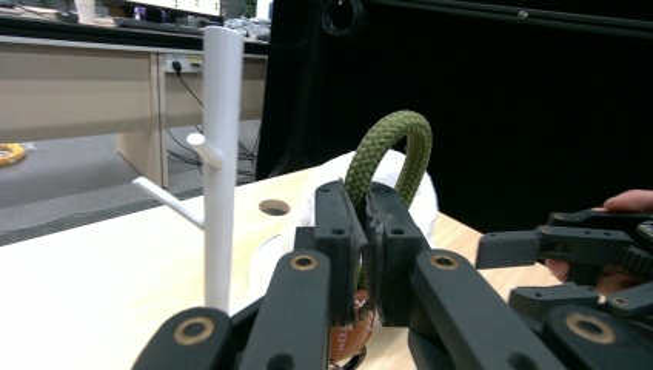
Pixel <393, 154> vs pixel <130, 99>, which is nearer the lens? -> Pixel <393, 154>.
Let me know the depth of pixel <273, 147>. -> Roughly 1.471 metres.
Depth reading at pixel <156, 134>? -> Roughly 1.470 metres.
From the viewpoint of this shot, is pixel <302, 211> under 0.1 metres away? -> No.
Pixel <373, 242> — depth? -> Roughly 0.088 metres.
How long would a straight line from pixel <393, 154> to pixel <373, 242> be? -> Roughly 0.254 metres.
